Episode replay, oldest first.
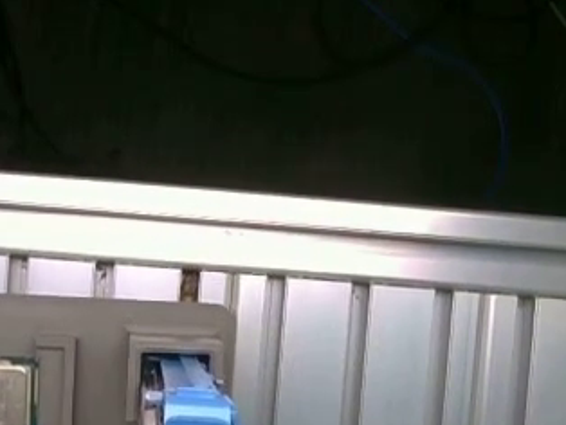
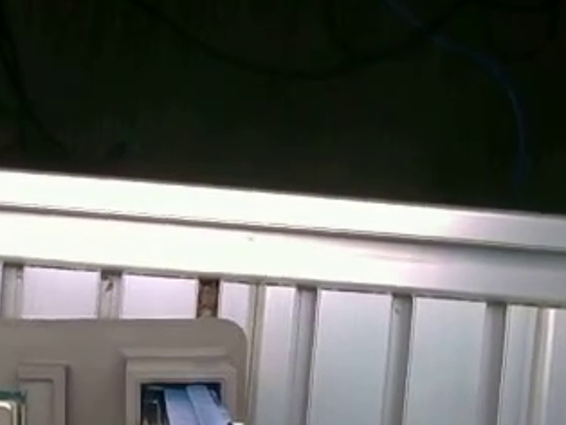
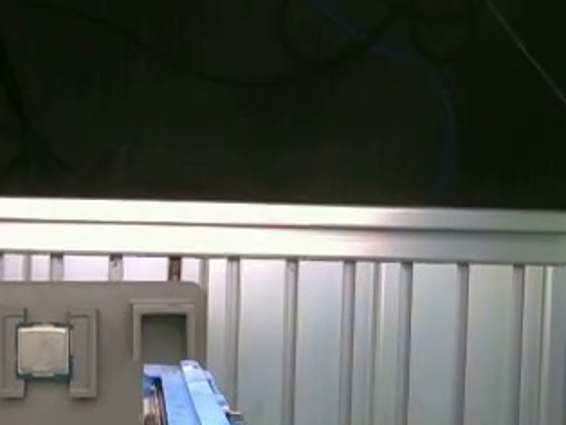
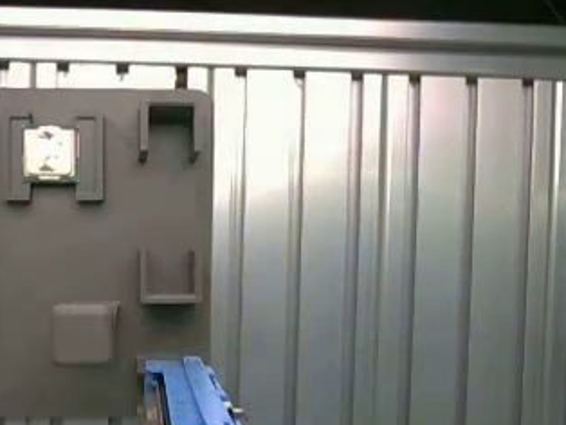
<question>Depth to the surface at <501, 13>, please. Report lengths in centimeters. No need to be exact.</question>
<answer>144 centimetres</answer>
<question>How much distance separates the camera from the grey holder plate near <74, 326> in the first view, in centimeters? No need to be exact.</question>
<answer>31 centimetres</answer>
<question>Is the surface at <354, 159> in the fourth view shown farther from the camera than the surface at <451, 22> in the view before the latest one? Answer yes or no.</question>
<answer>no</answer>
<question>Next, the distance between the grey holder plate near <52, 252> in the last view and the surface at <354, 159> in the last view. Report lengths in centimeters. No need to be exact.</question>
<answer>21 centimetres</answer>
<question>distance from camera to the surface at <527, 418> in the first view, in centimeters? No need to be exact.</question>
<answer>35 centimetres</answer>
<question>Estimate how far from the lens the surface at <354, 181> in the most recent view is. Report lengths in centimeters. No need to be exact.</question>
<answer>51 centimetres</answer>
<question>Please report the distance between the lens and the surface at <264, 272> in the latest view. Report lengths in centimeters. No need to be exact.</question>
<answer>49 centimetres</answer>
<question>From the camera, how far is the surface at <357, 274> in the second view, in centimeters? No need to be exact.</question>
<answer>30 centimetres</answer>
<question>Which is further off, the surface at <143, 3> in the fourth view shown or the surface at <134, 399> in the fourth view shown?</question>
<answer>the surface at <143, 3> in the fourth view shown</answer>
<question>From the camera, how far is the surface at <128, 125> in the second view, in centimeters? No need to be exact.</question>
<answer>110 centimetres</answer>
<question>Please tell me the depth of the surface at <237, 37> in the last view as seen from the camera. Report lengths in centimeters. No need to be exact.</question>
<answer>49 centimetres</answer>
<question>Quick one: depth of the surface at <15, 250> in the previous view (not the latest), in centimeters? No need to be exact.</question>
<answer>46 centimetres</answer>
